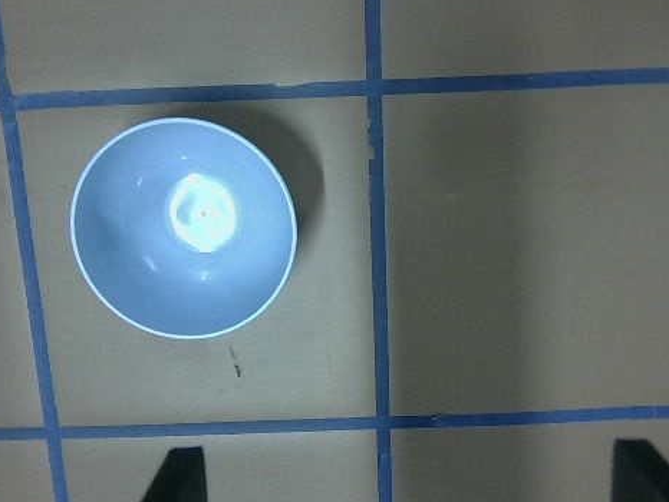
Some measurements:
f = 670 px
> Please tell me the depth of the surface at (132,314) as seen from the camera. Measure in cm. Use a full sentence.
From where the picture was taken, the surface at (132,314) is about 41.6 centimetres away.
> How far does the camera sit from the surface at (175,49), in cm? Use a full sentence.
Looking through the camera, the surface at (175,49) is about 42.3 centimetres away.
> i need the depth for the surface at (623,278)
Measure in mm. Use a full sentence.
The estimated depth of the surface at (623,278) from the camera is 451 millimetres.
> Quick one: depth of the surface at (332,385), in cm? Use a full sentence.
From where the picture was taken, the surface at (332,385) is about 47.9 centimetres away.
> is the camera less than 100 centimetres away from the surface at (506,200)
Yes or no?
Yes
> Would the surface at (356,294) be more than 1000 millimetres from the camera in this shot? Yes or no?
No
